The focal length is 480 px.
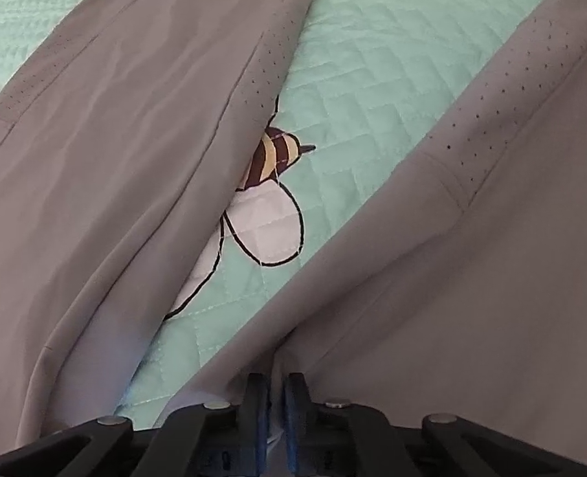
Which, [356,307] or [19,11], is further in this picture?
[19,11]

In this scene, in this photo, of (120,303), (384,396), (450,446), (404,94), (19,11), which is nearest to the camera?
(450,446)

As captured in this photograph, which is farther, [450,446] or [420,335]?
[420,335]

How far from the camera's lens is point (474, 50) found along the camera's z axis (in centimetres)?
22.4

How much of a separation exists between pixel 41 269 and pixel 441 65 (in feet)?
0.72

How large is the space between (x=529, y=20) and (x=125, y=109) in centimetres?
22.7

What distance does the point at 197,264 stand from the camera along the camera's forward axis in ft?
0.62

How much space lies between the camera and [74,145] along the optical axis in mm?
255

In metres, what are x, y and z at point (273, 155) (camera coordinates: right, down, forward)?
(-0.009, -0.037, 0.211)

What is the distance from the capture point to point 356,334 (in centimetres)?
15.3

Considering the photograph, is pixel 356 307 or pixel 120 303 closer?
pixel 356 307

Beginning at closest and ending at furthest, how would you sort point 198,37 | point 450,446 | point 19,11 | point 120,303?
point 450,446
point 120,303
point 198,37
point 19,11

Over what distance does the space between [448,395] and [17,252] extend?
0.21 metres

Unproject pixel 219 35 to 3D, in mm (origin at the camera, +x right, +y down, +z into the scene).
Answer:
(-45, -127, 280)

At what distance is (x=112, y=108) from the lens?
0.865 ft

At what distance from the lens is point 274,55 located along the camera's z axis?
0.25m

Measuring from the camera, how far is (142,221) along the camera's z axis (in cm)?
20.4

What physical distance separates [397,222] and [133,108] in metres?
0.17

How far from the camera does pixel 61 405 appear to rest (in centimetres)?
16.0

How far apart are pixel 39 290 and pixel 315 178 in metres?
0.14

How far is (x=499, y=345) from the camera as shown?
140 mm

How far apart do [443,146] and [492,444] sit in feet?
0.42

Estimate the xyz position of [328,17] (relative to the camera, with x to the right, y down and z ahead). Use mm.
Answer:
(22, -132, 265)
